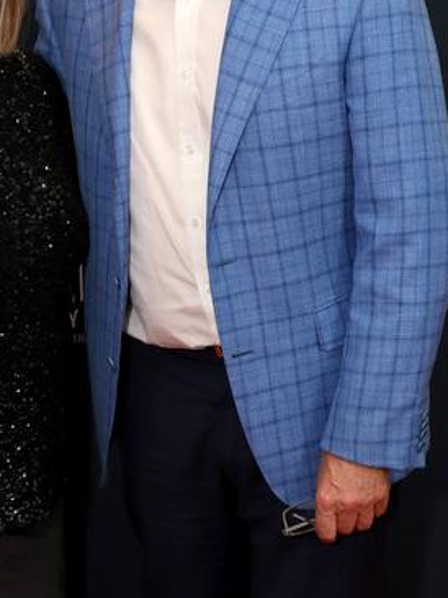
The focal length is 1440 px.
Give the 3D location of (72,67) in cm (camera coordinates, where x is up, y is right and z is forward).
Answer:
(36, -24, 225)

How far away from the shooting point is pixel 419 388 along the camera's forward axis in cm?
208

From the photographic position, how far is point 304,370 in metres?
2.13

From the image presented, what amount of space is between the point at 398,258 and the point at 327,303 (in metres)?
0.14

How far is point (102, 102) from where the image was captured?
7.11ft

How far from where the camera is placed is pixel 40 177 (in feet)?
6.80

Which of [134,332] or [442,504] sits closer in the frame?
[134,332]

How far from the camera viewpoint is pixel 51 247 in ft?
6.77

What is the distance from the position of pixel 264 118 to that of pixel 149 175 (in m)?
0.21

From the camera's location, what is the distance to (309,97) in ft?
6.67

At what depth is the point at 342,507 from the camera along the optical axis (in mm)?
2114

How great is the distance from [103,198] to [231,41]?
12.3 inches

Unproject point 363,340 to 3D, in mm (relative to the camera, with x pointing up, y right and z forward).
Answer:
(-59, 196, 2053)

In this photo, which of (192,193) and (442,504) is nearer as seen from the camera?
(192,193)

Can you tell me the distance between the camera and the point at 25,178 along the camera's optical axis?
6.73 ft

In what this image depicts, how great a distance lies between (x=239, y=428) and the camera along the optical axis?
7.18ft

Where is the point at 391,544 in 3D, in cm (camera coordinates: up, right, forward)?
(-54, 36, 316)

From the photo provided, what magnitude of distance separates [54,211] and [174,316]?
251 millimetres

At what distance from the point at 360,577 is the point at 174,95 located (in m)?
0.79

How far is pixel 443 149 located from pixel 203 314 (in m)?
0.42
